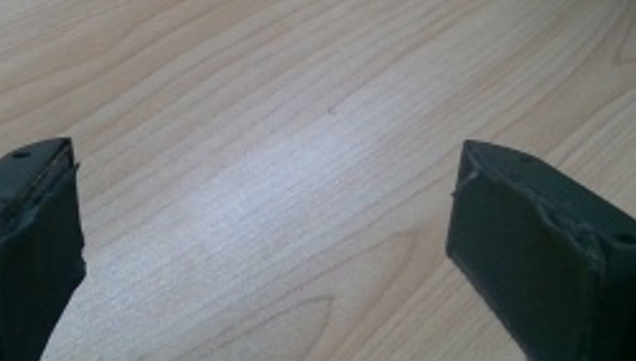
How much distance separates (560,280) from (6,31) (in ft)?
0.654

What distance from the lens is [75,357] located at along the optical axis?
0.146 m

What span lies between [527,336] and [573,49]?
204 millimetres

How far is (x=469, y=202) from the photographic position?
0.107 meters

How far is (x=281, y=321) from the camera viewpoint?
6.57 inches

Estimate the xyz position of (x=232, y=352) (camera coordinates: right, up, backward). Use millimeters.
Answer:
(-25, -50, -158)

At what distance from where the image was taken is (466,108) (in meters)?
0.230

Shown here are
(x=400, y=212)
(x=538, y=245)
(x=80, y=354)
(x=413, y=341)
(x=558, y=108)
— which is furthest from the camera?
(x=558, y=108)

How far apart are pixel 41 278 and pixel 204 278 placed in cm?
8.7

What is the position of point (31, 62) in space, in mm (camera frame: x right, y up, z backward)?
(-105, 44, -189)

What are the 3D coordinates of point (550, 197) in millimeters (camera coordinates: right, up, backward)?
(35, -3, -90)

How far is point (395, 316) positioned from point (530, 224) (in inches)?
3.72

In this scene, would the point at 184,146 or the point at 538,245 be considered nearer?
the point at 538,245

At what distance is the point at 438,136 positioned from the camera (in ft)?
0.718

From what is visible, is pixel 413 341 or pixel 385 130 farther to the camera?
pixel 385 130

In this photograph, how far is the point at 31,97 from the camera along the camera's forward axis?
18.2 centimetres

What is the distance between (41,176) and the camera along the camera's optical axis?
0.084 metres

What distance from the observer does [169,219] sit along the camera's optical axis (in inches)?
6.83

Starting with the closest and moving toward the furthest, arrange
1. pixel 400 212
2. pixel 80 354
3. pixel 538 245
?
pixel 538 245
pixel 80 354
pixel 400 212

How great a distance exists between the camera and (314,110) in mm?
210

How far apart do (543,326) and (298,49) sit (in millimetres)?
160

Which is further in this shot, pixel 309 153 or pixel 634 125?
pixel 634 125

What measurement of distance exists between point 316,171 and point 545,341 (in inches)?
4.60
